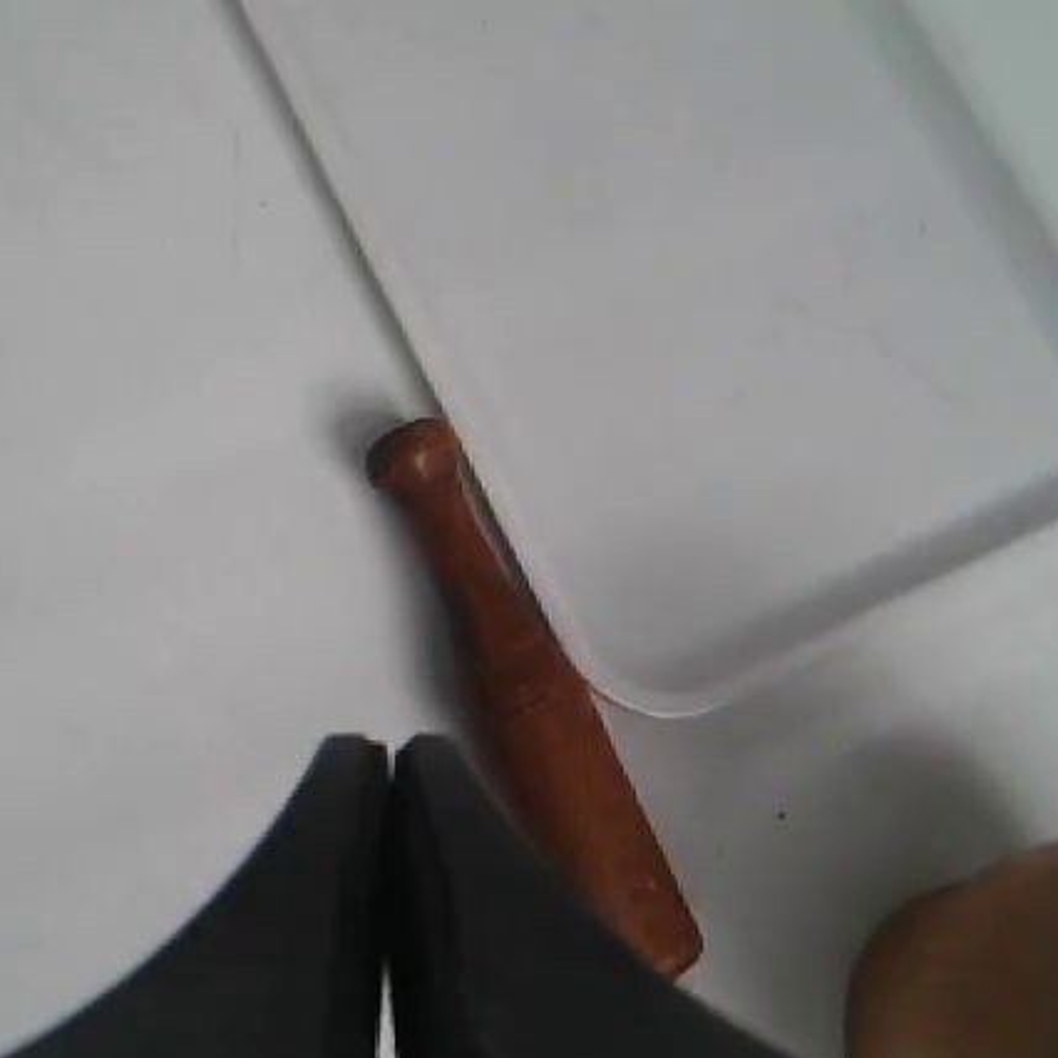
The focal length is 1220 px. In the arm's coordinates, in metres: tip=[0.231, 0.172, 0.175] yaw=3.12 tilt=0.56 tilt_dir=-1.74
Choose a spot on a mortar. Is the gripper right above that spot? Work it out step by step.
Mortar: at (1034, 1019)
Spot straight below the gripper: (290, 821)
Gap right in the picture ~ 0.139 m
Gap up in the picture ~ -0.031 m
Picture right, in the arm's axes = (cos(yaw), sin(yaw)) = (cos(3.12), sin(3.12)) = (-1.000, 0.022)
Picture up, in the arm's axes = (-sin(yaw), cos(yaw)) = (-0.022, -1.000)
Move = gap right * picture right + gap up * picture up = 0.139 * (-1.000, 0.022) + (-0.031) * (-0.022, -1.000) = (-0.138, 0.034) m
Target = tip + move = (0.231, 0.172) + (-0.138, 0.034) = (0.093, 0.206) m
Distance to move = sqrt((-0.138)**2 + 0.034**2) = 0.142 m
Lined up (within 0.02 m)? 0.142 >= 0.02, so no
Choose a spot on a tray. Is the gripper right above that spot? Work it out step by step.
Tray: at (699, 299)
Spot straight below the gripper: (290, 821)
Gap right in the picture ~ 0.115 m
Gap up in the picture ~ 0.152 m
Picture right, in the arm's axes = (cos(yaw), sin(yaw)) = (cos(3.12), sin(3.12)) = (-1.000, 0.022)
Picture up, in the arm's axes = (-sin(yaw), cos(yaw)) = (-0.022, -1.000)
Move = gap right * picture right + gap up * picture up = 0.115 * (-1.000, 0.022) + 0.152 * (-0.022, -1.000) = (-0.118, -0.149) m
Target = tip + move = (0.231, 0.172) + (-0.118, -0.149) = (0.113, 0.023) m
Distance to move = sqrt((-0.118)**2 + (-0.149)**2) = 0.190 m
Lined up (within 0.02 m)? 0.190 >= 0.02, so no
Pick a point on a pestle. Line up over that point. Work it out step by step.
Pestle: at (530, 699)
Spot straight below the gripper: (290, 821)
Gap right in the picture ~ 0.055 m
Gap up in the picture ~ 0.031 m
Picture right, in the arm's axes = (cos(yaw), sin(yaw)) = (cos(3.12), sin(3.12)) = (-1.000, 0.022)
Picture up, in the arm's axes = (-sin(yaw), cos(yaw)) = (-0.022, -1.000)
Move = gap right * picture right + gap up * picture up = 0.055 * (-1.000, 0.022) + 0.031 * (-0.022, -1.000) = (-0.056, -0.030) m
Target = tip + move = (0.231, 0.172) + (-0.056, -0.030) = (0.175, 0.142) m
Distance to move = sqrt((-0.056)**2 + (-0.030)**2) = 0.064 m
Lined up before moving (within 0.02 m)? 0.064 >= 0.02, so no
